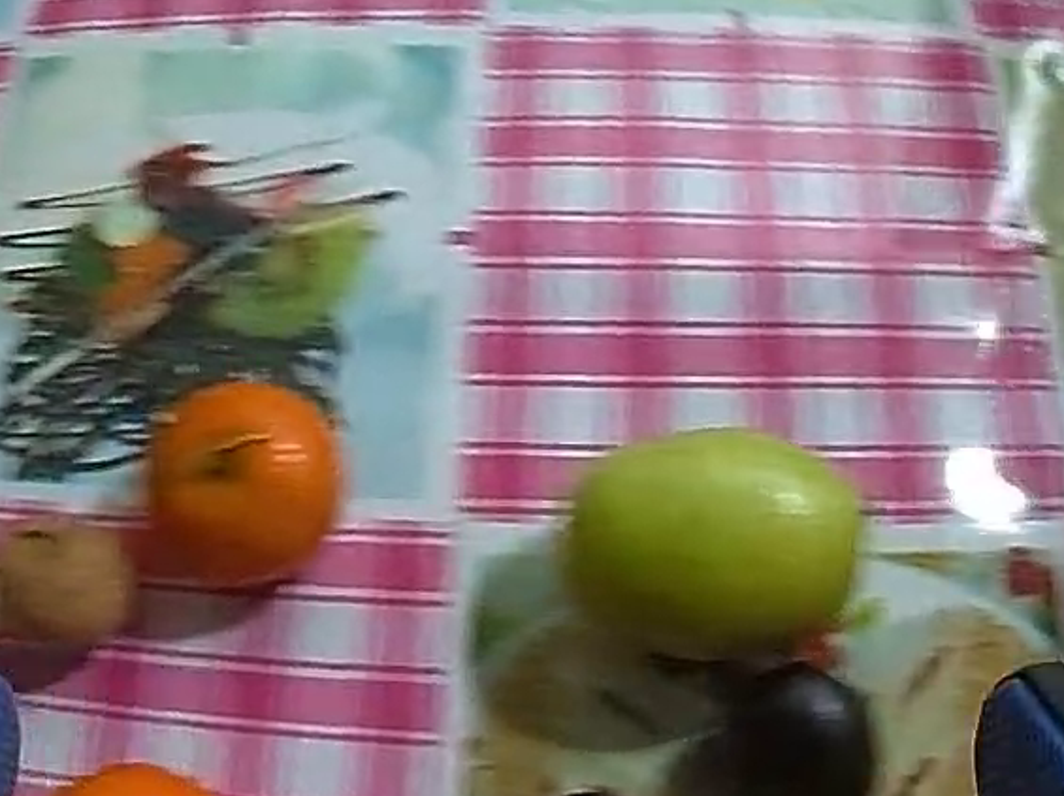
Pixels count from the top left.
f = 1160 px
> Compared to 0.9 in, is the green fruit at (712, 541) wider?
Yes.
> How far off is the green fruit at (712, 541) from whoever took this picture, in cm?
Approximately 17.6 cm.
